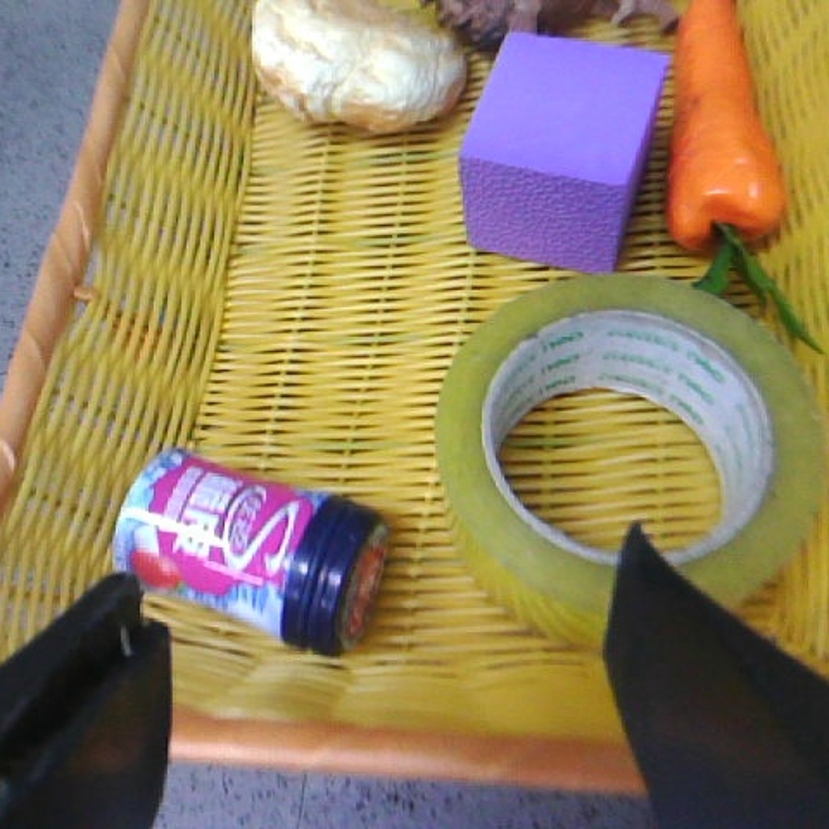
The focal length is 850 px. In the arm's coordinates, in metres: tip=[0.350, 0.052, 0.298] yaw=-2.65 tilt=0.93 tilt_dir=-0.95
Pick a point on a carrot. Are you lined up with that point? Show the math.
Carrot: pixel (727, 199)
Where the gripper would land if lowered straight down: (463, 763)
Gap right in the picture ≈ 0.103 m
Gap up in the picture ≈ 0.181 m
Picture right, in the arm's axes = (cos(yaw), sin(yaw)) = (cos(-2.65), sin(-2.65)) = (-0.882, -0.472)
Picture up, in the arm's axes = (-sin(yaw), cos(yaw)) = (0.472, -0.882)
Move = gap right × picture right + gap up × picture up = 0.103 × (-0.882, -0.472) + 0.181 × (0.472, -0.882) = (-0.005, -0.208) m
Target = tip + move = (0.350, 0.052) + (-0.005, -0.208) = (0.345, -0.156) m
Distance to move = √((-0.005)² + (-0.208)²) = 0.208 m
Lined up (within 0.02 m)? 0.208 ≥ 0.02, so no
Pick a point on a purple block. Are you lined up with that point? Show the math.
Purple block: pixel (555, 145)
Where the gripper would land if lowered straight down: (463, 763)
Gap right in the picture ≈ 0.046 m
Gap up in the picture ≈ 0.193 m
Picture right, in the arm's axes = (cos(yaw), sin(yaw)) = (cos(-2.65), sin(-2.65)) = (-0.882, -0.472)
Picture up, in the arm's axes = (-sin(yaw), cos(yaw)) = (0.472, -0.882)
Move = gap right × picture right + gap up × picture up = 0.046 × (-0.882, -0.472) + 0.193 × (0.472, -0.882) = (0.051, -0.192) m
Target = tip + move = (0.350, 0.052) + (0.051, -0.192) = (0.401, -0.140) m
Distance to move = √(0.051² + (-0.192)²) = 0.199 m
Lined up (within 0.02 m)? 0.199 ≥ 0.02, so no
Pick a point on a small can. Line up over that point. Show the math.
Small can: pixel (284, 556)
Where the gripper would land if lowered straight down: (463, 763)
Gap right in the picture ≈ -0.050 m
Gap up in the picture ≈ 0.060 m
Picture right, in the arm's axes = (cos(yaw), sin(yaw)) = (cos(-2.65), sin(-2.65)) = (-0.882, -0.472)
Picture up, in the arm's axes = (-sin(yaw), cos(yaw)) = (0.472, -0.882)
Move = gap right × picture right + gap up × picture up = -0.050 × (-0.882, -0.472) + 0.060 × (0.472, -0.882) = (0.072, -0.029) m
Target = tip + move = (0.350, 0.052) + (0.072, -0.029) = (0.422, 0.023) m
Distance to move = √(0.072² + (-0.029)²) = 0.078 m
Lined up before moving (within 0.02 m)? 0.078 ≥ 0.02, so no
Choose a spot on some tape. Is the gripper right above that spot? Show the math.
Tape: pixel (658, 341)
Where the gripper would land if lowered straight down: (463, 763)
Gap right in the picture ≈ 0.071 m
Gap up in the picture ≈ 0.126 m
Picture right, in the arm's axes = (cos(yaw), sin(yaw)) = (cos(-2.65), sin(-2.65)) = (-0.882, -0.472)
Picture up, in the arm's axes = (-sin(yaw), cos(yaw)) = (0.472, -0.882)
Move = gap right × picture right + gap up × picture up = 0.071 × (-0.882, -0.472) + 0.126 × (0.472, -0.882) = (-0.003, -0.145) m
Target = tip + move = (0.350, 0.052) + (-0.003, -0.145) = (0.347, -0.093) m
Distance to move = √((-0.003)² + (-0.145)²) = 0.145 m
Lined up (within 0.02 m)? 0.145 ≥ 0.02, so no
